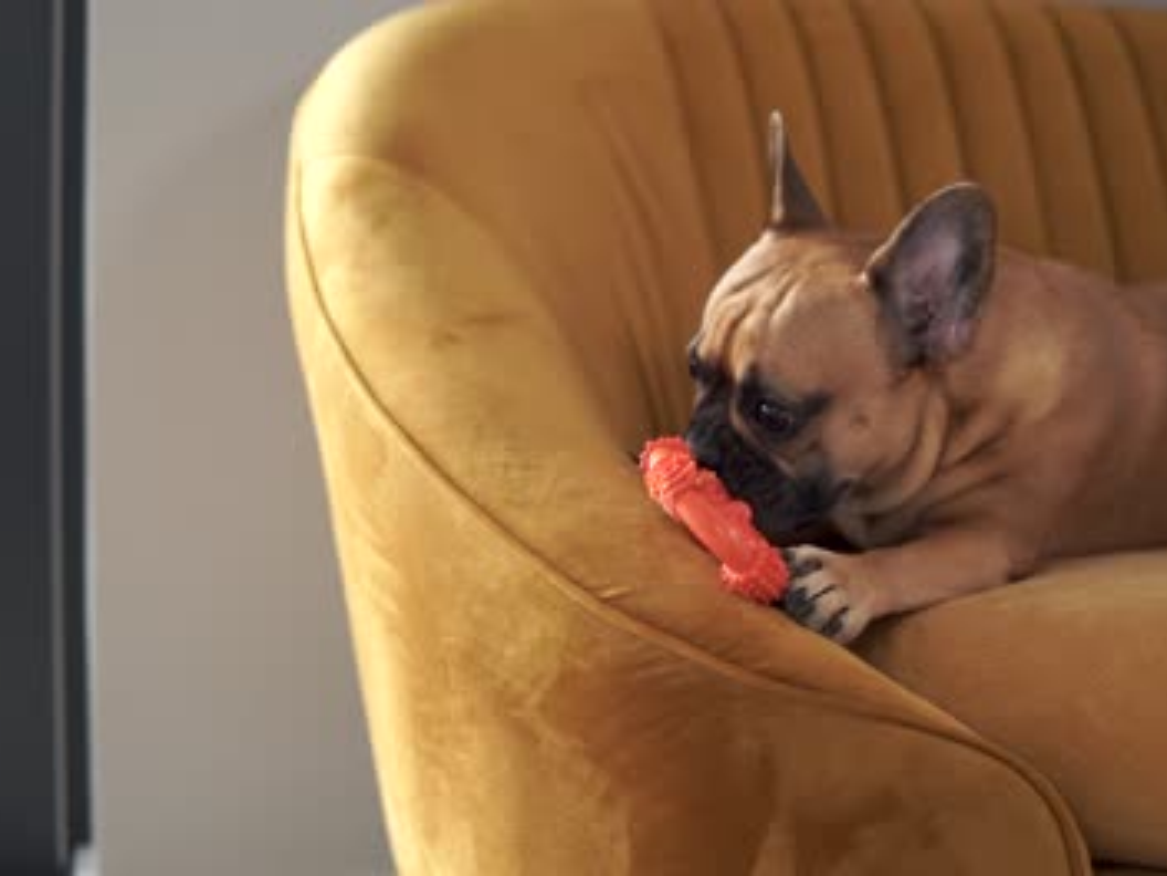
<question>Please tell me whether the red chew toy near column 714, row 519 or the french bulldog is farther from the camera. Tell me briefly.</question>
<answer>the french bulldog</answer>
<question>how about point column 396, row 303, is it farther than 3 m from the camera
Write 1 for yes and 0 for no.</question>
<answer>0</answer>
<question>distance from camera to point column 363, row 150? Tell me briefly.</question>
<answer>About 1.59 m.</answer>
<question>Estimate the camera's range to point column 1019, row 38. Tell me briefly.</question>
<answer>About 1.97 m.</answer>
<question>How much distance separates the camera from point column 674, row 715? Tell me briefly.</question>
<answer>1.30 m from the camera.</answer>
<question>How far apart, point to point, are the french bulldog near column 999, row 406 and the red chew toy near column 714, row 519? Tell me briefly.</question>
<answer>Somewhere around 0.28 m.</answer>
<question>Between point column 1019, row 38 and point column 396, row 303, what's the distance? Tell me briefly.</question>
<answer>Roughly 0.66 m.</answer>
